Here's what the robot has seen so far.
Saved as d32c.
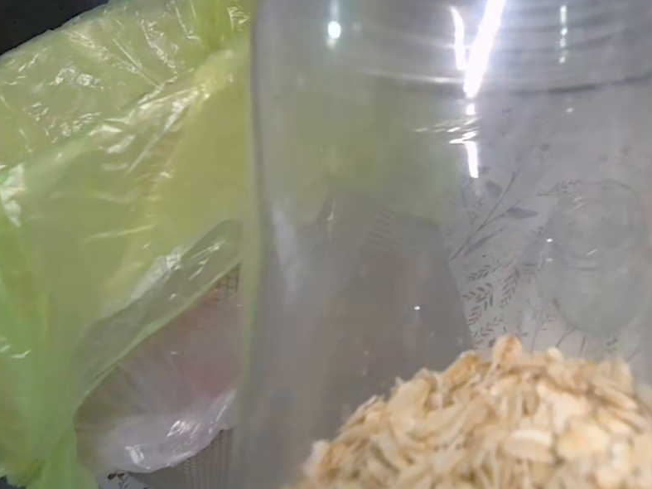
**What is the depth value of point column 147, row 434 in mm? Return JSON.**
{"answer_mm": 248}

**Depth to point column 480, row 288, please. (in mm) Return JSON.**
{"answer_mm": 65}

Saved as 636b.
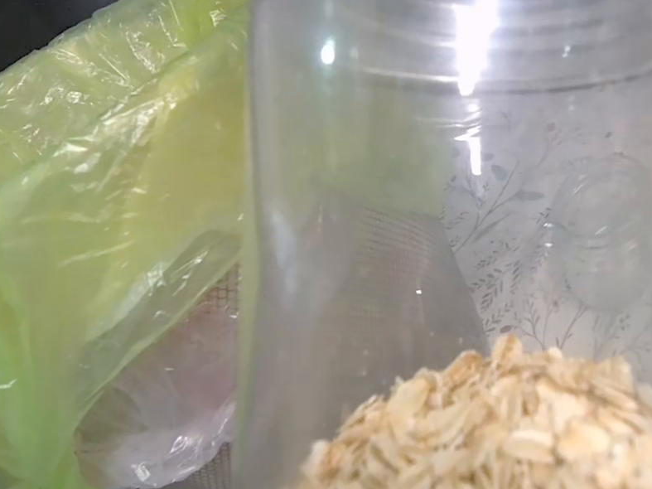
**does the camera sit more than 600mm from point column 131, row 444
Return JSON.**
{"answer": false}

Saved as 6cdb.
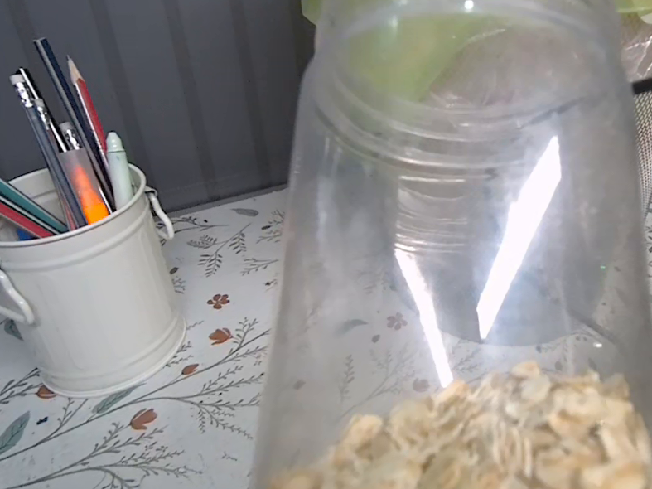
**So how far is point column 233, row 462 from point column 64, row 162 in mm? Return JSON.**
{"answer_mm": 207}

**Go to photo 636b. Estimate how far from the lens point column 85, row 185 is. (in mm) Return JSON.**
{"answer_mm": 186}

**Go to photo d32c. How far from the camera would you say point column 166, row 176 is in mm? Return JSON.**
{"answer_mm": 195}

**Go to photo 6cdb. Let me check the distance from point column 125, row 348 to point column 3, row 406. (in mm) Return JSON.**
{"answer_mm": 84}

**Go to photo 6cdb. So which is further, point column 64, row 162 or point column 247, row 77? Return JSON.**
{"answer": "point column 247, row 77"}

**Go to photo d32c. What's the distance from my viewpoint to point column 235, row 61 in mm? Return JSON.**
{"answer_mm": 195}

